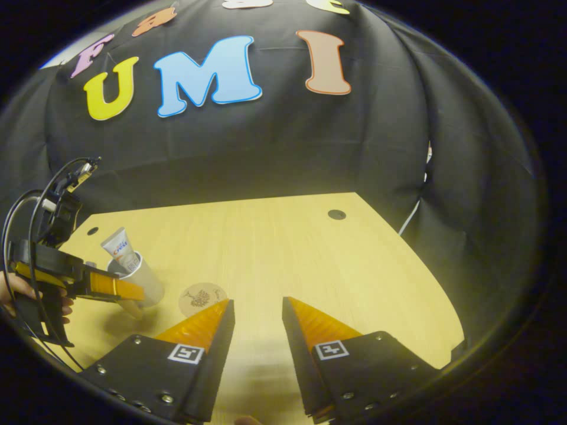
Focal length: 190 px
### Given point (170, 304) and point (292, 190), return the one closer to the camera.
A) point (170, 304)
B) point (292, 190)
A)

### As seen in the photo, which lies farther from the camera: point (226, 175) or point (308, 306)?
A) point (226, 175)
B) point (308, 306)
A)

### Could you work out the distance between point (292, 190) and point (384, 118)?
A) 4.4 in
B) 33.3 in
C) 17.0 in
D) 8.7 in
C)

